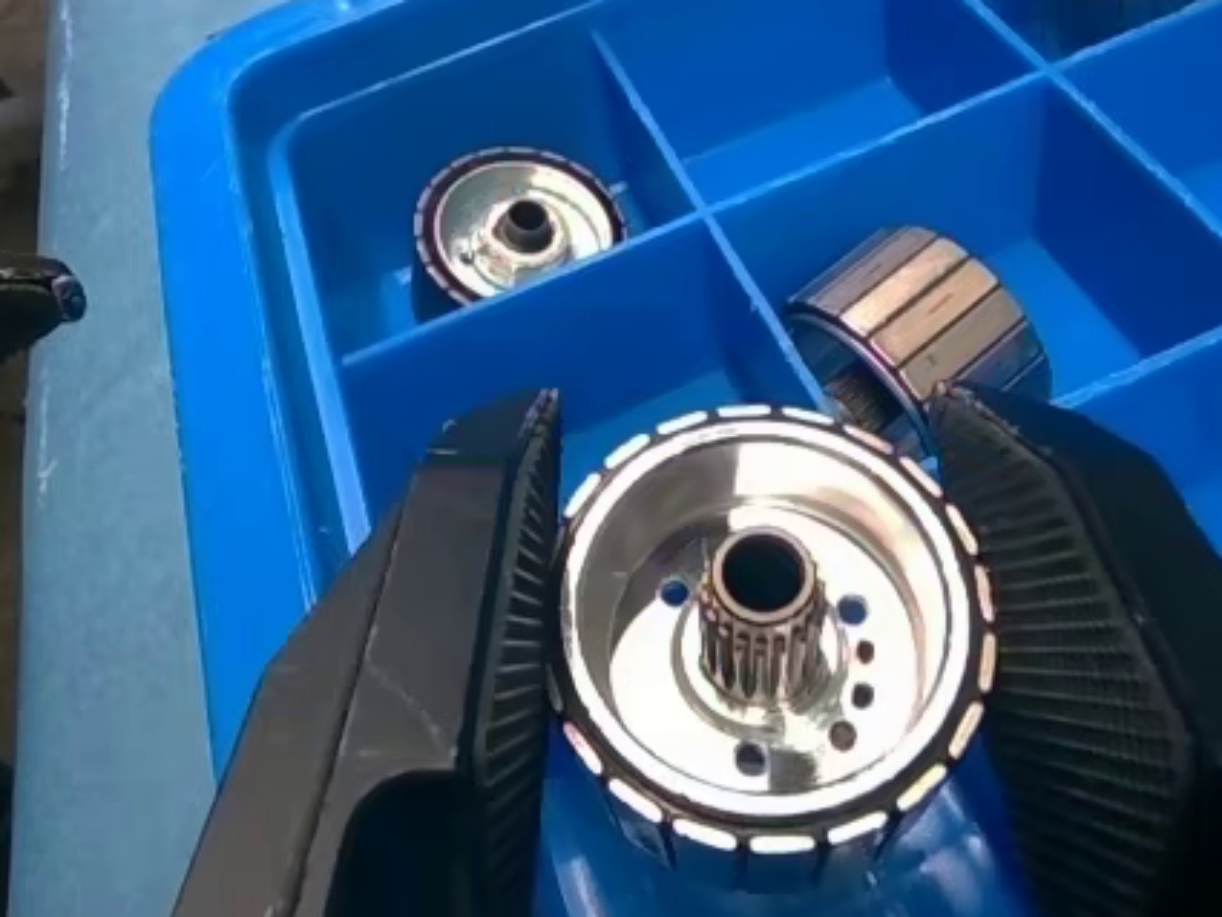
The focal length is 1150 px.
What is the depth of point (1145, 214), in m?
0.164
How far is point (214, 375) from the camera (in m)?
0.142
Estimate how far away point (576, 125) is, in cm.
19.8
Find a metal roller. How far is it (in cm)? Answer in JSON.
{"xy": [777, 648], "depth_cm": 8.4}
